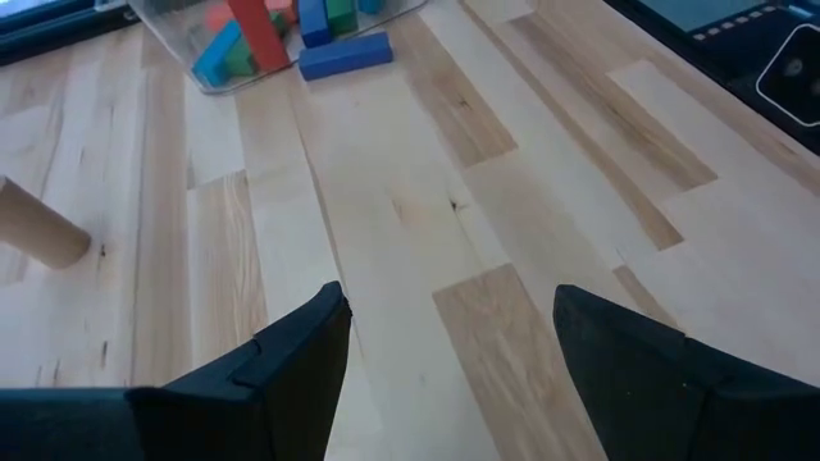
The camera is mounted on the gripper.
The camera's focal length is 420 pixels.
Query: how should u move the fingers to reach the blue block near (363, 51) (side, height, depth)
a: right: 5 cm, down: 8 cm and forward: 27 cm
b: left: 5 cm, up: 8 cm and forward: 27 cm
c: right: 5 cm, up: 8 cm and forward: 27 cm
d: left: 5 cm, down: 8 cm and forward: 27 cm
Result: b
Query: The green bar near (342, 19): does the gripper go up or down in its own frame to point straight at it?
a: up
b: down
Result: a
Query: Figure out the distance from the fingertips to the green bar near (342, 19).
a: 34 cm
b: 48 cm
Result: a
